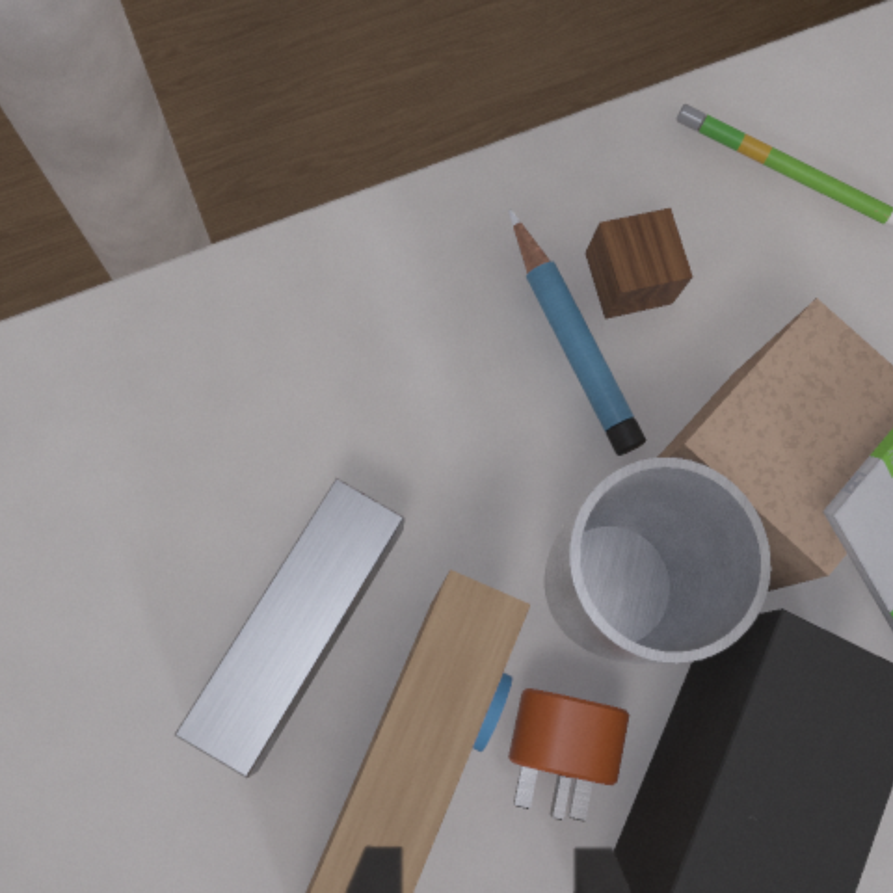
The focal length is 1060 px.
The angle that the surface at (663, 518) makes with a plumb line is 5 deg.
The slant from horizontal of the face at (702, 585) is 85 deg.
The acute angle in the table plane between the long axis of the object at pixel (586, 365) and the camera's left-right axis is 65 deg.
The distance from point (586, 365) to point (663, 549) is 3 in.
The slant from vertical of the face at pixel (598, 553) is 90 deg.
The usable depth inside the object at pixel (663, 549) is 4 in.
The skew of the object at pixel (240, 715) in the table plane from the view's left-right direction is 60 deg.
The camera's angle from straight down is 13 deg.
